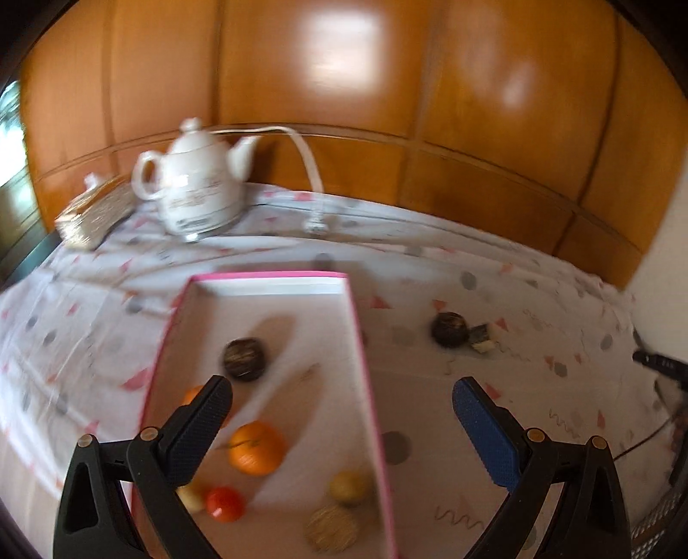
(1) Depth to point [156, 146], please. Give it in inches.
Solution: Its depth is about 17.2 inches.
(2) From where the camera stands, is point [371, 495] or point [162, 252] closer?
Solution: point [371, 495]
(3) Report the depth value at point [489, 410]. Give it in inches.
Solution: Its depth is about 3.1 inches.
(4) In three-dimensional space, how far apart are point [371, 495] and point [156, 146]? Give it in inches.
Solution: Roughly 29.6 inches in a straight line.
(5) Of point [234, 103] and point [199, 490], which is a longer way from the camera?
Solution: Point [234, 103], by depth.
